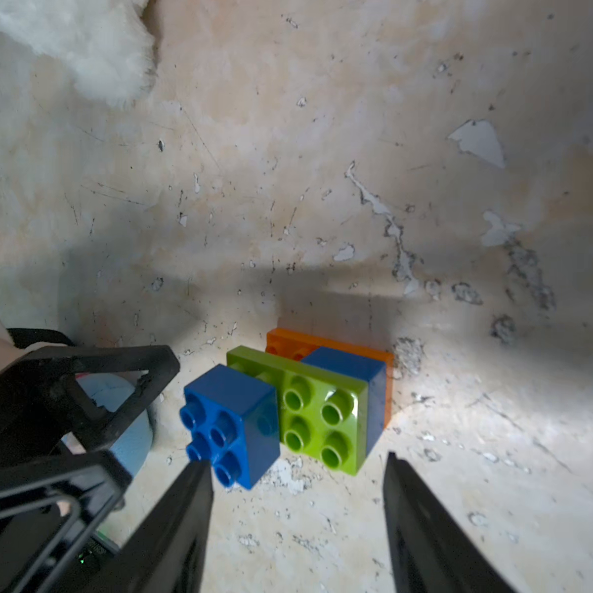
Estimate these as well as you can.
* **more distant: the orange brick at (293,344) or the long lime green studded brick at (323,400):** the orange brick
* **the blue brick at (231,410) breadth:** 3 cm
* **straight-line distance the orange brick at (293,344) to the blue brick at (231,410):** 5 cm
